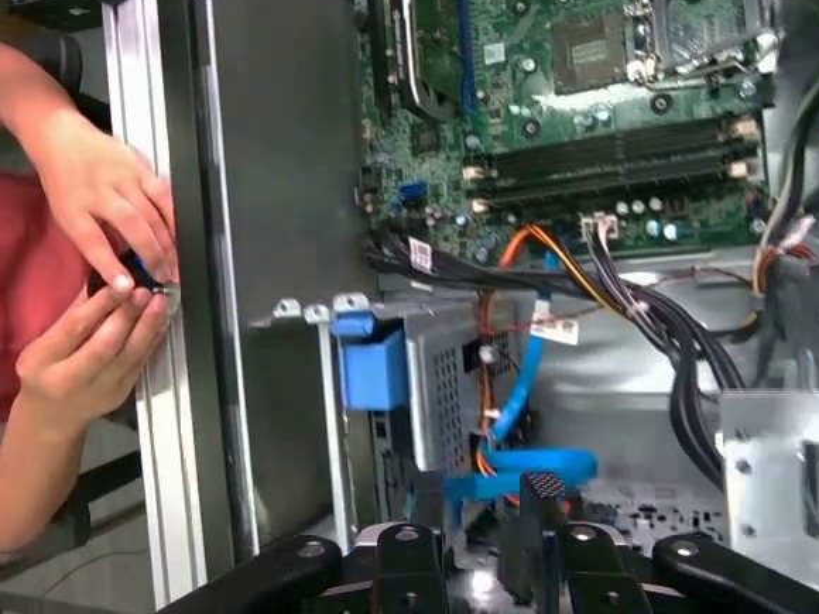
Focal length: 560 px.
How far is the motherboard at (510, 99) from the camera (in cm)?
34.5
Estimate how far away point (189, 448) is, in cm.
50.0
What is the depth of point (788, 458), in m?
0.164
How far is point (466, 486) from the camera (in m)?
0.184
